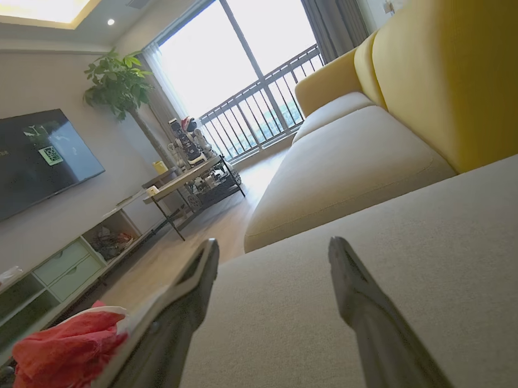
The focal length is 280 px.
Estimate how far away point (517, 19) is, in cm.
41.9
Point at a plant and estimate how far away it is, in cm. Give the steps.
Position in the image: (121, 88)
Edges: (88, 103), (141, 69)
Size in the image = √((141 - 88)² + (103 - 69)²) = 63 px
Physical size ≈ 72.3 cm
Depth = focal length × physical size / size in the image = 280 × 72.3 / 63 = 321.3 cm
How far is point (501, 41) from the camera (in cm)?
44.1
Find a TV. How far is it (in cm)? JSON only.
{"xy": [8, 162], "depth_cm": 213.9}
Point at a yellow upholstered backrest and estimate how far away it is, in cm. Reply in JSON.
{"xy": [500, 71], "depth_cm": 46.2}
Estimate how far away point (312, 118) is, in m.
2.23
